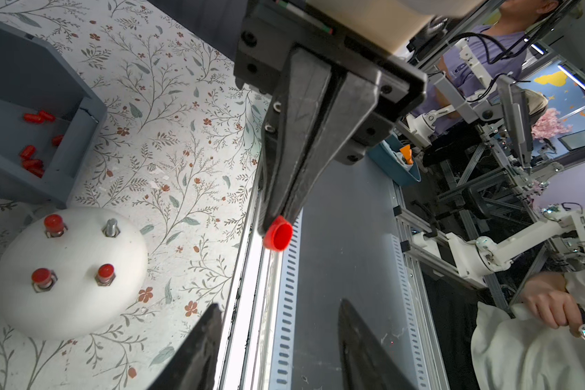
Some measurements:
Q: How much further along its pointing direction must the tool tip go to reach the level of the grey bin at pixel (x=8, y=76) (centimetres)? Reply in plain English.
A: The remaining forward travel before the fingers are even with the grey bin at pixel (x=8, y=76) is 25.3 centimetres.
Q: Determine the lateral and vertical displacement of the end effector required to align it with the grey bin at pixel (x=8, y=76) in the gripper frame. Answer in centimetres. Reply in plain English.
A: The sideways and vertical offset from the gripper's axis to the grey bin at pixel (x=8, y=76) is 33.4 centimetres to the left and 6.6 centimetres up.
